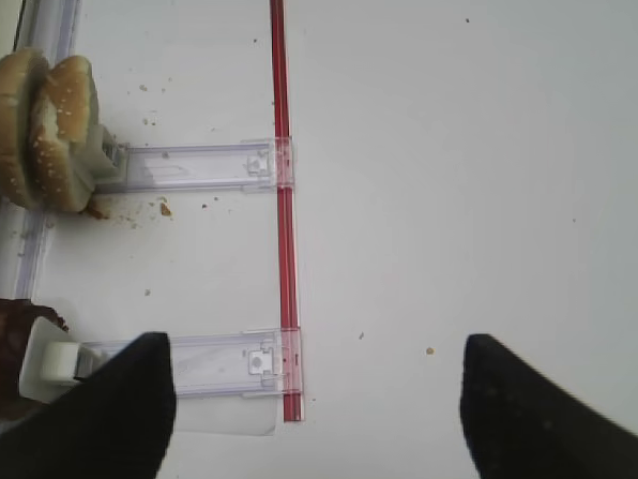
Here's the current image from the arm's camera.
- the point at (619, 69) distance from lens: 15.9 inches.
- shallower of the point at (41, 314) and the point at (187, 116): The point at (41, 314).
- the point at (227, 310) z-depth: 12.8 inches.
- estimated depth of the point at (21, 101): 10.7 inches.
